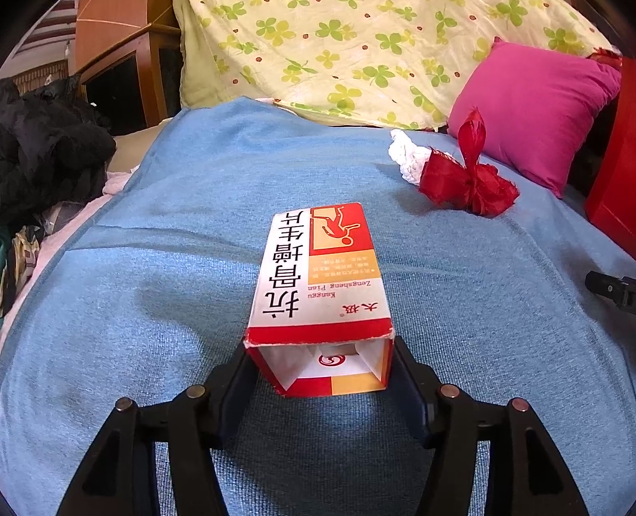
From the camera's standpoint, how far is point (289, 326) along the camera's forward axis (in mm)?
84

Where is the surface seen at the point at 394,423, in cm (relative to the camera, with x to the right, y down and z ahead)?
(3.2, 6.7, 8.5)

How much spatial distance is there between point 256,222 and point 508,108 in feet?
1.651

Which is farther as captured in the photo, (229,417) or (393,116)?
(393,116)

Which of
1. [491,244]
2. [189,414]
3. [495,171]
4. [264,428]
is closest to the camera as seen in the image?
[189,414]

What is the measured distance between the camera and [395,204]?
225 millimetres

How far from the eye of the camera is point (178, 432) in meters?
0.051

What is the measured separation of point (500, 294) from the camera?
0.133 m

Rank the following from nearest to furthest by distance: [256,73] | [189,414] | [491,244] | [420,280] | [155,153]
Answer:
[189,414]
[420,280]
[491,244]
[155,153]
[256,73]

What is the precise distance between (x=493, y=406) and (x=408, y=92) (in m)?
0.848

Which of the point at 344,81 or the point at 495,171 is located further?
the point at 344,81

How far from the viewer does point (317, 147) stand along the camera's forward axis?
0.382 meters

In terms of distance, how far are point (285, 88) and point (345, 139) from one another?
1.209ft

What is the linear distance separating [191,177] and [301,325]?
0.326 m

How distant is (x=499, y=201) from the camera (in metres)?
0.196

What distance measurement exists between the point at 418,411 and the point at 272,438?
0.058 m

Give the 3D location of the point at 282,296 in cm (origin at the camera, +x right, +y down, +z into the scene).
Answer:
(-1.3, 1.4, 9.4)

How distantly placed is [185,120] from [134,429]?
0.573m

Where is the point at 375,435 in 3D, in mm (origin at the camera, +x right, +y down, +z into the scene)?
(23, 70, 82)

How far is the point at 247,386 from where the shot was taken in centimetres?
8.5

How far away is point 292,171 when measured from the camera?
29.5 cm

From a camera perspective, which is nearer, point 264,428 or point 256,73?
point 264,428

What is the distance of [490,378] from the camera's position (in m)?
0.094
